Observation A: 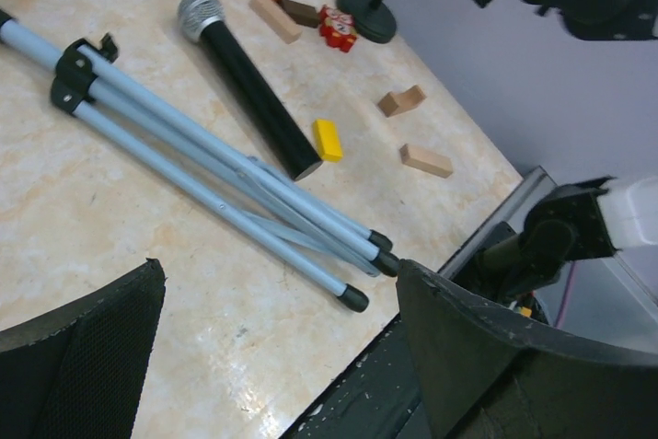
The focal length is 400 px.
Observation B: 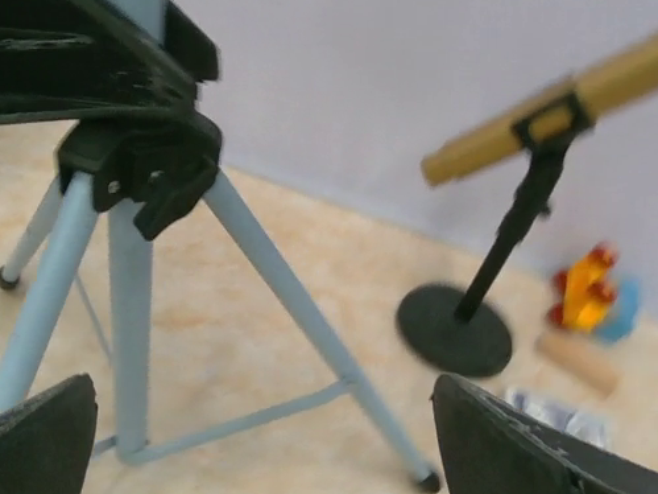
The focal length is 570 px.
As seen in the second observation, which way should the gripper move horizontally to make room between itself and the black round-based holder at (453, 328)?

left

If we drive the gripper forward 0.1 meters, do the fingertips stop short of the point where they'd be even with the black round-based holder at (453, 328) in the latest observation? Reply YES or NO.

YES

